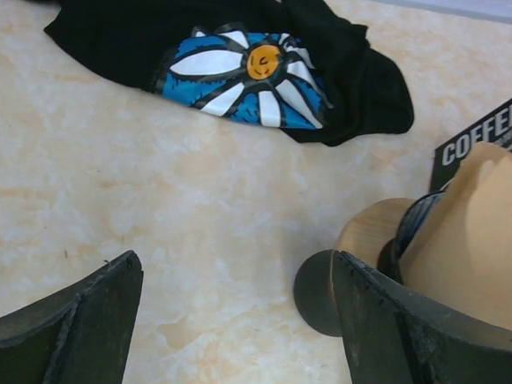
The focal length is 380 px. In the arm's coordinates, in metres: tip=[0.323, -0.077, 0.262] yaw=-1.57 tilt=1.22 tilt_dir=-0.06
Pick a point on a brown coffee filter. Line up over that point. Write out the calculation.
Brown coffee filter: pixel (499, 258)
Where the gripper would land: (197, 315)
Error right in the picture: about 0.133 m
Error up in the picture: about 0.010 m
Picture right, in the arm's axes = (cos(yaw), sin(yaw)) = (cos(-1.57), sin(-1.57)) = (0.001, -1.000)
Picture up, in the arm's axes = (-sin(yaw), cos(yaw)) = (1.000, 0.001)
Move = error right * picture right + error up * picture up = 0.133 * (0.001, -1.000) + 0.010 * (1.000, 0.001) = (0.010, -0.133) m
New position = tip + move = (0.323, -0.077) + (0.010, -0.133) = (0.333, -0.210) m
Length of the move = sqrt(0.010^2 + (-0.133)^2) = 0.133 m
Lined up before the move (within 0.02 m)? 0.133 >= 0.02, so no
